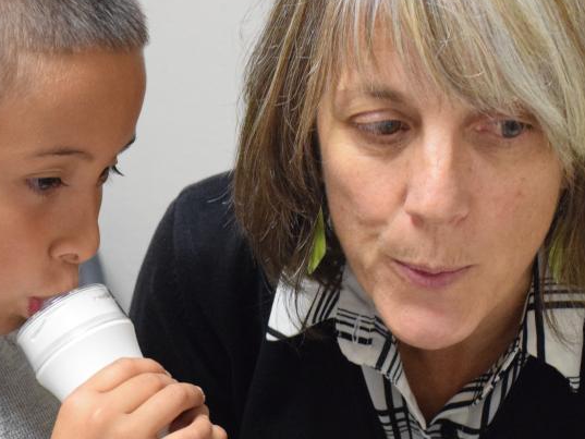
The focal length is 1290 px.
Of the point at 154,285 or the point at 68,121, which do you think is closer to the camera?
the point at 68,121

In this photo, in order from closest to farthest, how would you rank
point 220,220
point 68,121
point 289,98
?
point 68,121 < point 289,98 < point 220,220

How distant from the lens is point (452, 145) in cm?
89

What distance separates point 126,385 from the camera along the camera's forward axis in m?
0.79

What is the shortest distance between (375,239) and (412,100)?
0.35 feet

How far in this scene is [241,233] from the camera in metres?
1.16

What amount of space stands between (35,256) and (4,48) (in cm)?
13

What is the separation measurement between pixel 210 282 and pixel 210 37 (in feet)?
2.09

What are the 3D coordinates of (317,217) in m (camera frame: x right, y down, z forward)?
(0.02, 0.00, 1.09)

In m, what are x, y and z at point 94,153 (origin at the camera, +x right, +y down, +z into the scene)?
(-0.13, -0.04, 0.82)

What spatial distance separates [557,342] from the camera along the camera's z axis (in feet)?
3.51

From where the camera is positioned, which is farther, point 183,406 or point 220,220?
point 220,220

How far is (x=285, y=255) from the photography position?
1111mm

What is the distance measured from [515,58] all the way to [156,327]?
1.49ft

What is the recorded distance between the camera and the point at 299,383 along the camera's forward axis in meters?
1.13

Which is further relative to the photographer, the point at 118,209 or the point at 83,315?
the point at 118,209

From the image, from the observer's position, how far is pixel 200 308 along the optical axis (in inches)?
46.1

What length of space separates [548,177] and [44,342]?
14.9 inches

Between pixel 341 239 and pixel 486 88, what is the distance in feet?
0.59

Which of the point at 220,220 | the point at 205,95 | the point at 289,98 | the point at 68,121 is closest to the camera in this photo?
the point at 68,121

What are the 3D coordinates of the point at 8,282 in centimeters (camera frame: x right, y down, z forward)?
(-18, 4, 83)

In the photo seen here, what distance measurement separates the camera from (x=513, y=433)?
1.08m

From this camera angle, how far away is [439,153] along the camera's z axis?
0.89 metres
